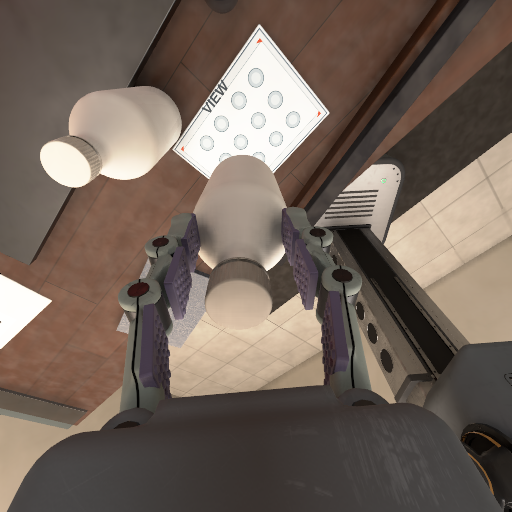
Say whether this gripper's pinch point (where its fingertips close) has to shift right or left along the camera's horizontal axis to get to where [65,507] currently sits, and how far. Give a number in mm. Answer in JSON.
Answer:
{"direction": "left", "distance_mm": 19}

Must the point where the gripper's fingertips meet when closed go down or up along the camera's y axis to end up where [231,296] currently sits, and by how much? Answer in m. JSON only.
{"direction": "down", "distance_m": 0.025}

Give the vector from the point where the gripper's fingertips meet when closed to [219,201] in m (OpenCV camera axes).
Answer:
(-0.013, -0.025, 0.010)

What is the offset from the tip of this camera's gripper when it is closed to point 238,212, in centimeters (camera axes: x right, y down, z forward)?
(-0.2, -1.7, 0.4)

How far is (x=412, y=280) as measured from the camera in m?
0.83

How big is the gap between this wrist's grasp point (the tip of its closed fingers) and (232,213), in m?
0.02

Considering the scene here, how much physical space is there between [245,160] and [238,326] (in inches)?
6.01

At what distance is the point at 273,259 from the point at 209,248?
3.9cm

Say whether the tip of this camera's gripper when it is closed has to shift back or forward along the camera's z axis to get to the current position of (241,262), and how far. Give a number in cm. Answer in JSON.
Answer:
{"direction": "back", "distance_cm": 2.6}

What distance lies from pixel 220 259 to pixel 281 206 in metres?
0.06

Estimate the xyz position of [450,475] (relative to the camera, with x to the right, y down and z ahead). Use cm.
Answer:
(3.0, 3.3, 3.8)

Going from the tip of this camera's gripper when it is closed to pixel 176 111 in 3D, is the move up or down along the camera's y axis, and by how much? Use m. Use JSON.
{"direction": "up", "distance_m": 0.212}

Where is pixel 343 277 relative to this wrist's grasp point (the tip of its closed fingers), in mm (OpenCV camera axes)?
(41, 16, -44)

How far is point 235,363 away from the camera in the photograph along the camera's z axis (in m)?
2.13

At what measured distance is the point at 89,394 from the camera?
2.873 feet

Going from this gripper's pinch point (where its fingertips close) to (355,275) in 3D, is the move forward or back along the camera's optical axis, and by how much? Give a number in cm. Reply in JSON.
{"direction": "back", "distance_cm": 4.3}

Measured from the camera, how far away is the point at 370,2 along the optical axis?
34.5cm

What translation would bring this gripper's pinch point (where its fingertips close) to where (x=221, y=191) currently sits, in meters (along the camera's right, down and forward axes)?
(-0.013, -0.032, 0.014)

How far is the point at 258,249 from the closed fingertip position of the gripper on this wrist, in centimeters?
1.1

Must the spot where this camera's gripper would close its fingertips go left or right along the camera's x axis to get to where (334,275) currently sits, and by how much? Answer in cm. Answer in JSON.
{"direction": "right", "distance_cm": 3.8}
